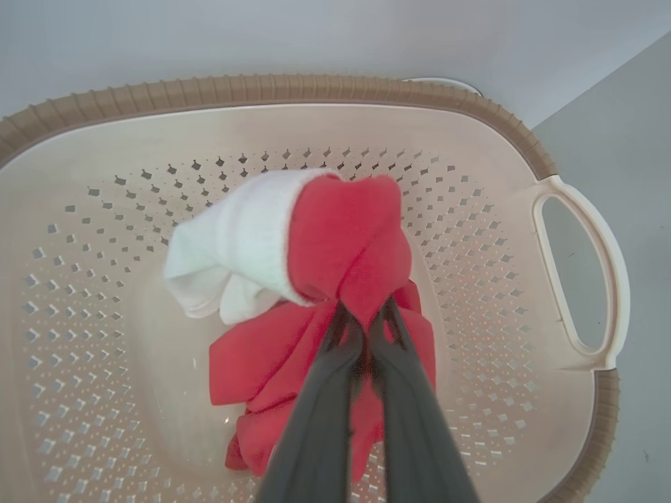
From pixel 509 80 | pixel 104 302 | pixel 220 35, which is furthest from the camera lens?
pixel 104 302

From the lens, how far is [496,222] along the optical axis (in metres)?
0.214

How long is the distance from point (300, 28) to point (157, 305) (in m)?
0.226

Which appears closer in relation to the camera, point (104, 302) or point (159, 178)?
point (159, 178)

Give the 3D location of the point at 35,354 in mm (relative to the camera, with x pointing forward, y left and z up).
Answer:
(190, 160, -55)

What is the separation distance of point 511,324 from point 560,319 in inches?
1.31

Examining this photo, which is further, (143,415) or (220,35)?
(143,415)

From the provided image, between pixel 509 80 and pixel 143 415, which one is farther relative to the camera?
pixel 143 415

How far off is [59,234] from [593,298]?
1.611 feet

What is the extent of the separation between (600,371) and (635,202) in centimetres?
38.4

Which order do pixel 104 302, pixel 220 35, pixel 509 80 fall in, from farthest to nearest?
pixel 104 302, pixel 509 80, pixel 220 35

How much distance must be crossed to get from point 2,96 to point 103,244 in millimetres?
89

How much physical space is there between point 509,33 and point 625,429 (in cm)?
43.8

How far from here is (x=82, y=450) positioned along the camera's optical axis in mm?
210

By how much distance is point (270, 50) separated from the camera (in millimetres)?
151

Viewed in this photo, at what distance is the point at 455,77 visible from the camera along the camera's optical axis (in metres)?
0.181

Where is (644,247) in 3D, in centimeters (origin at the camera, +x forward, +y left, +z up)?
(40.4, -40.3, 0.5)

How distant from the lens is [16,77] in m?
0.154

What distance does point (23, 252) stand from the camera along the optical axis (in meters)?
0.176

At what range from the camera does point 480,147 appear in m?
0.189

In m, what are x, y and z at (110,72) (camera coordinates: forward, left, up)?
(0.158, 0.103, 0.082)

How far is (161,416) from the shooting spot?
0.860 ft

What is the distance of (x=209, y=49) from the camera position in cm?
14.9
